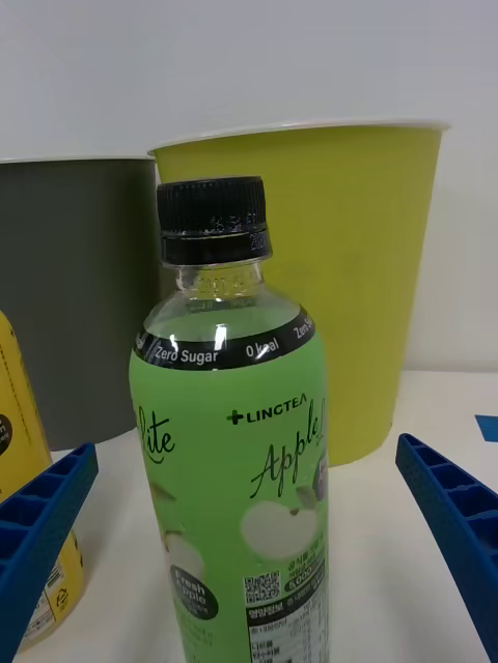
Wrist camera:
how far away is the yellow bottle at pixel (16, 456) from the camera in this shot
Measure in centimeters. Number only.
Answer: 17.3
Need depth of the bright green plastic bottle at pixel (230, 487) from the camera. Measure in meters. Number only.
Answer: 0.111
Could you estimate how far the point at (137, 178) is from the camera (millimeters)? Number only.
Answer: 314
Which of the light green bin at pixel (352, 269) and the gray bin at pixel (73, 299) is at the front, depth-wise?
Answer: light green bin
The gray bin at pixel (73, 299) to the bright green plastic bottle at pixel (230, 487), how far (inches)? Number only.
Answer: 9.3
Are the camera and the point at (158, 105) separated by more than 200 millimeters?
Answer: Yes
